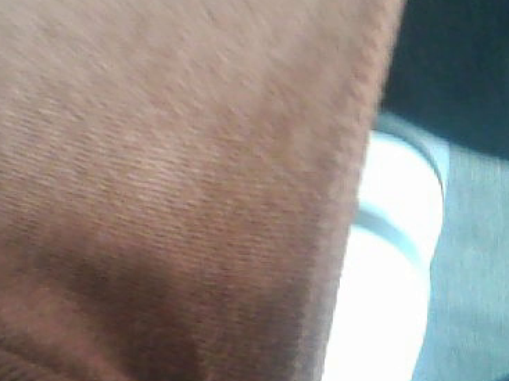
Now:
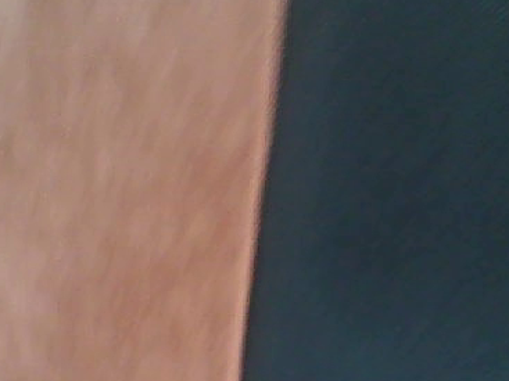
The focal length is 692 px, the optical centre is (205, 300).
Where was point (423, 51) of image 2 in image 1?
out of view
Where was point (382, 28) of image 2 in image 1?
out of view
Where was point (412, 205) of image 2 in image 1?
out of view
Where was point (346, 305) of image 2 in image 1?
out of view
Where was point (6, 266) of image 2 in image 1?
out of view
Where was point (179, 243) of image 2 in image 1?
out of view
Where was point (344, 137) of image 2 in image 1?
out of view
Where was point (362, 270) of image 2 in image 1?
out of view
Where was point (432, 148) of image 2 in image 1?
out of view
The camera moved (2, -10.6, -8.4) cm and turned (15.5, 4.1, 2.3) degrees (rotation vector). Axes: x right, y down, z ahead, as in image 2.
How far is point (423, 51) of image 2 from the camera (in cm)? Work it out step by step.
In image 1: out of view, so can't triangulate
Depth: about 21.9 cm
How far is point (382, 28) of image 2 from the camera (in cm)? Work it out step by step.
In image 1: out of view, so can't triangulate
Depth: about 22.0 cm
